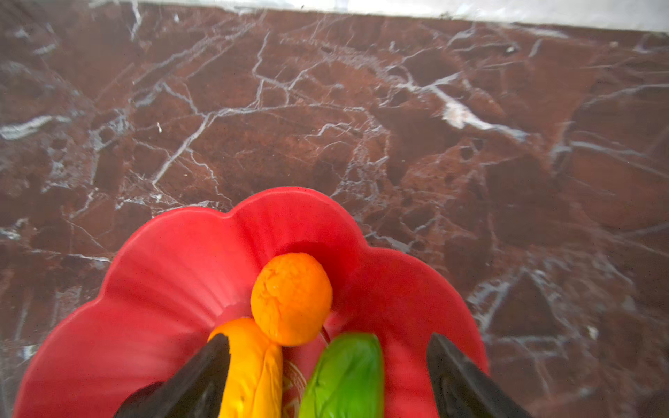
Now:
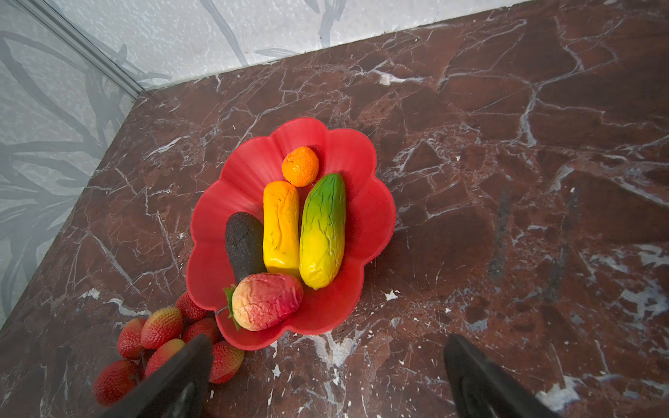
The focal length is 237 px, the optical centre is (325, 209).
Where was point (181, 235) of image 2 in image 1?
[28, 352]
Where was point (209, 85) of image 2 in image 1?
[118, 21]
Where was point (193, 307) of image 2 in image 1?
out of view
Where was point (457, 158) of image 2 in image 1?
[591, 331]
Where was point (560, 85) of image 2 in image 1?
out of view
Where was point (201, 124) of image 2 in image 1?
[95, 101]
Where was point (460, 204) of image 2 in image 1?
out of view
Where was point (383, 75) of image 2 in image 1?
[449, 104]
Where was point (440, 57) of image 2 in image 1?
[555, 100]
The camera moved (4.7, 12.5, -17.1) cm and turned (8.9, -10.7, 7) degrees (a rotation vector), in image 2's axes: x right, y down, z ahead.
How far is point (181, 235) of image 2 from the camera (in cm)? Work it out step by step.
Match in image 1: (28, 352)
Lens distortion: small, but non-square pixels can throw off triangulation
Depth ≈ 38.0 cm
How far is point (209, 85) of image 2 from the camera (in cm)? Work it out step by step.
Match in image 1: (118, 21)
Lens distortion: small, but non-square pixels can throw off triangulation
Depth ≈ 53.4 cm
